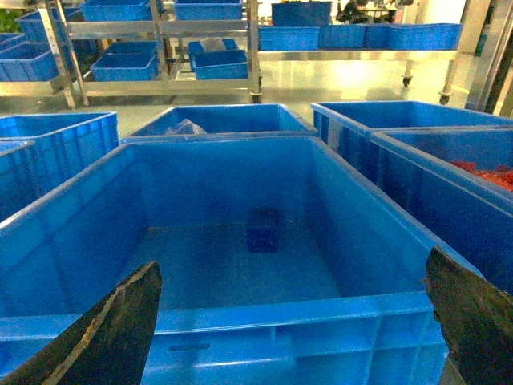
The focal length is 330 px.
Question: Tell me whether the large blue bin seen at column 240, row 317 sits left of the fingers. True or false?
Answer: True.

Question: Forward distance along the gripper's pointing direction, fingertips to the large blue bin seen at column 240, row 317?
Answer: The large blue bin seen at column 240, row 317 is 1.0in ahead.

